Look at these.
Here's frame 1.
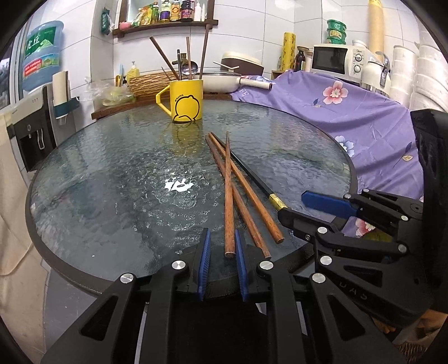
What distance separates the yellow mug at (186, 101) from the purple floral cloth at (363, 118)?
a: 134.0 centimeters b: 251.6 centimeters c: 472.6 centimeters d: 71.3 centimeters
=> d: 71.3 centimeters
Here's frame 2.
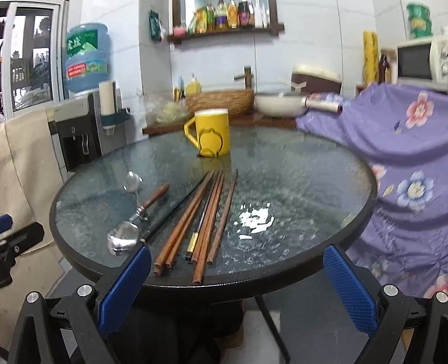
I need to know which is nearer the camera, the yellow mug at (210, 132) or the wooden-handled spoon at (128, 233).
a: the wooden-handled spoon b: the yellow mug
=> a: the wooden-handled spoon
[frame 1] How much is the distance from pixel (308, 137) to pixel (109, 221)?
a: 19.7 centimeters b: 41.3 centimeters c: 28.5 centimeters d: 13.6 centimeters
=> b: 41.3 centimeters
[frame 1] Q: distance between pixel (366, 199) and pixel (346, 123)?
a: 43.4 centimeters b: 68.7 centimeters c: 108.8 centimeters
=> b: 68.7 centimeters
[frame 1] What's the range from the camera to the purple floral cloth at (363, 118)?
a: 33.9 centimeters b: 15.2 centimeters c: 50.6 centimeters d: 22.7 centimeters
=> c: 50.6 centimeters
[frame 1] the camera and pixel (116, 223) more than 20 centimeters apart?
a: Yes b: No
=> b: No
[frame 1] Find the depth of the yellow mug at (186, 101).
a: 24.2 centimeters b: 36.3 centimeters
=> b: 36.3 centimeters
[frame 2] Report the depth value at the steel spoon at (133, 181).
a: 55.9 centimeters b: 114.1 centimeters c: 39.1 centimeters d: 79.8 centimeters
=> c: 39.1 centimeters
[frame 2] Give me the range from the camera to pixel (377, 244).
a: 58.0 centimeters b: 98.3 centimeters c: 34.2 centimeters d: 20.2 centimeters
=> a: 58.0 centimeters
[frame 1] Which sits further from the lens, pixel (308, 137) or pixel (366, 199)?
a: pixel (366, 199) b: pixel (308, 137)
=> b: pixel (308, 137)
